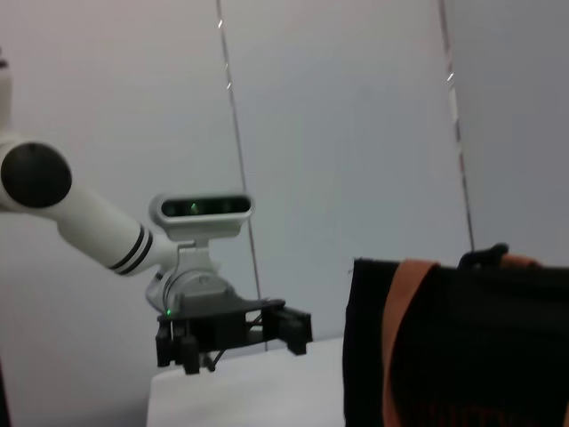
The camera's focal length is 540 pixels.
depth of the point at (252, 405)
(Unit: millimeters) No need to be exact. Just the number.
769

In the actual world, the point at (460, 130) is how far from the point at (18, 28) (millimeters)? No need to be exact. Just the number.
785

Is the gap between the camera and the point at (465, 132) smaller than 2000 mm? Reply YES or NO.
YES.

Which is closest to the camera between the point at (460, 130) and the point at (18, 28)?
point at (18, 28)

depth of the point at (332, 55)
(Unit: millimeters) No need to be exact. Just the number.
963

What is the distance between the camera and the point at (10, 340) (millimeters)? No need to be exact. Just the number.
892

